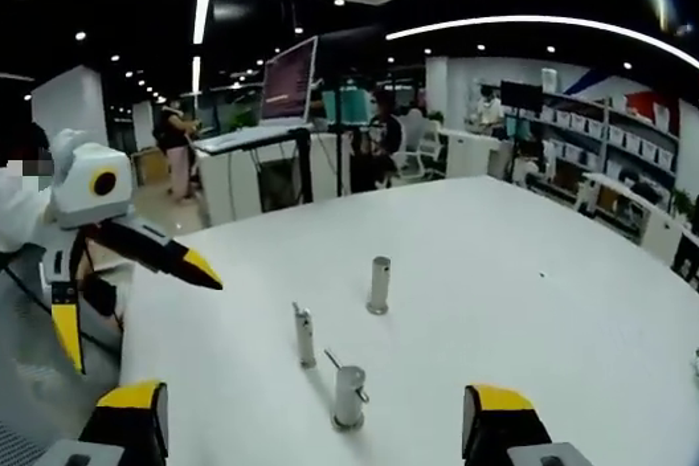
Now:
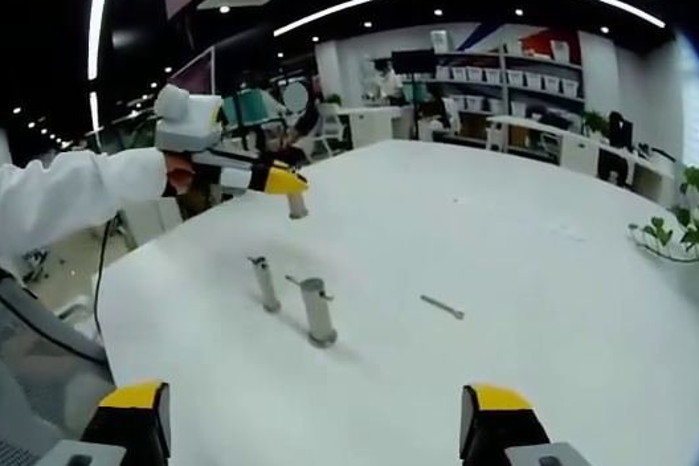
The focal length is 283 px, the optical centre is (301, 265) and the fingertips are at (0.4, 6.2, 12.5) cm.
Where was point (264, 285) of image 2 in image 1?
[302, 340]
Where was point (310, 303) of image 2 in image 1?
[342, 391]
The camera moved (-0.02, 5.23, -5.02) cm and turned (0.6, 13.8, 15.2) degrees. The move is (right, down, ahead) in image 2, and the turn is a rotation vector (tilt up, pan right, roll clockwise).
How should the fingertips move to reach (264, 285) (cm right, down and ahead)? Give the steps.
Same point in image 1: (302, 340)
Lens distortion: small
With the camera's turn undone = (302, 340) rotated by (-0.6, -13.8, -15.2) degrees = (254, 351)
Parallax in y = 351 - 285 = 66 px
Pixels from centre = 351 - 265 = 86 px
Depth = (focal length * move down - pixels from centre * move ahead) / parallax = (283 * 5.23 - 86 * (-5.02)) / 66 = (1480.09 - (-431.72)) / 66 = 1911.81 / 66 = 29.0 cm
Right of the camera = (x - centre x) * depth / focal length = (264 - 301) * 29.0 / 283 = -3.8 cm
Down from the camera = (y - centre y) * depth / focal length = (285 - 265) * 29.0 / 283 = 2.0 cm
From the fingertips = (right, down, depth) - fingertips = (-3.8, 2.0, 29.0) - (0.4, 6.2, 12.5) = (-4.2, -4.2, 16.5) cm
Is that point where the fingertips would close? no
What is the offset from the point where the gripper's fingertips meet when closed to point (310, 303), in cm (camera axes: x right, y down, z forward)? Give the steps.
Same point in image 1: (342, 391)
Lens distortion: too large to triangulate
Depth ~ 22.9 cm
Right of the camera = (x - centre x) * depth / focal length = (310 - 301) * 22.9 / 283 = 0.7 cm
Down from the camera = (y - centre y) * depth / focal length = (303 - 265) * 22.9 / 283 = 3.1 cm
From the fingertips = (right, down, depth) - fingertips = (0.7, 3.1, 22.9) - (0.4, 6.2, 12.5) = (0.3, -3.1, 10.4) cm
Is that point where the fingertips would close? no
